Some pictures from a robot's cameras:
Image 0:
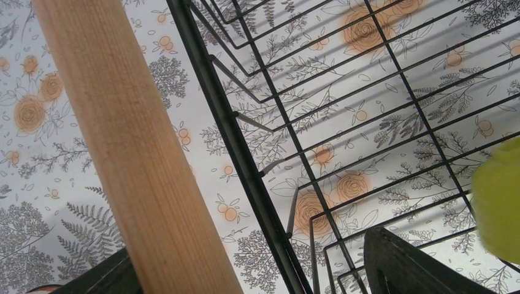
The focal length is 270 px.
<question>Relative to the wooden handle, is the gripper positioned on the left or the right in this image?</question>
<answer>Right</answer>
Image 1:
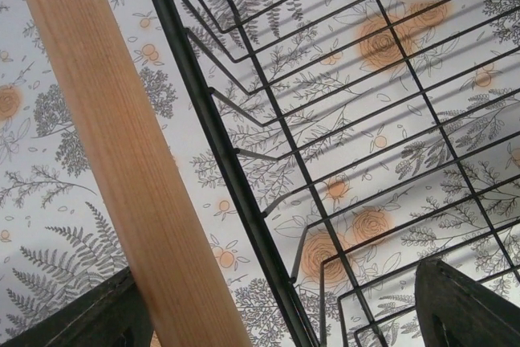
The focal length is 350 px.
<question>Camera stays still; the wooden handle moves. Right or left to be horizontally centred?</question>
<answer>Right</answer>
